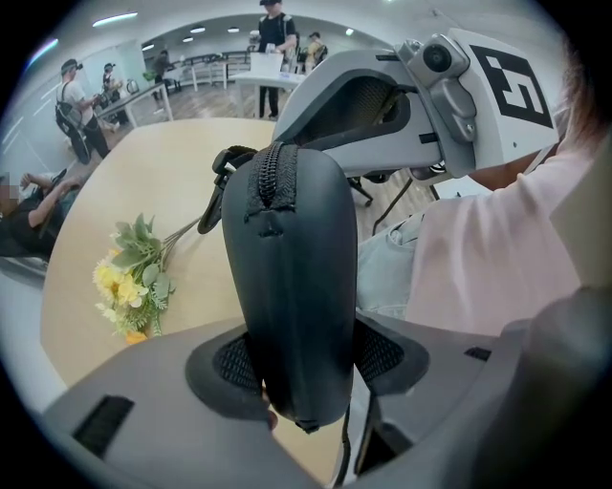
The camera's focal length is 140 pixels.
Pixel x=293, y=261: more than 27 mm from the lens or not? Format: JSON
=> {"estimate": true}
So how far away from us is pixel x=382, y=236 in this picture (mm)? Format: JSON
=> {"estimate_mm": 240}
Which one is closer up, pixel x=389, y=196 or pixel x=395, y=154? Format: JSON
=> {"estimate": "pixel x=395, y=154"}
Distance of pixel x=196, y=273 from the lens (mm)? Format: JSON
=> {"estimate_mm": 203}
